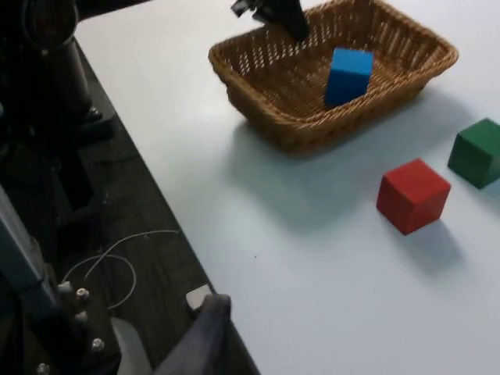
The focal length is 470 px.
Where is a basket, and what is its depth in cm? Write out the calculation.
Position in the image: (275, 76)
Opposite edges: (237, 109), (425, 28)
Apparent size = √((425 - 237)² + (109 - 28)²) = 205 px
Physical size ≈ 28.6 cm
Distance = focal length · physical size / apparent size = 470 · 28.6 / 205 = 65.6 cm
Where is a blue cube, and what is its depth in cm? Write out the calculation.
Position in the image: (351, 66)
Opposite edges: (329, 75), (368, 82)
Apparent size = √((368 - 329)² + (82 - 75)²) = 40 px
Physical size ≈ 5.0 cm
Distance = focal length · physical size / apparent size = 470 · 5.0 / 40 = 58.8 cm
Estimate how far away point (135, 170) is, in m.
1.689
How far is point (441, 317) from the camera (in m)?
0.429
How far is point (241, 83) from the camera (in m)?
0.581
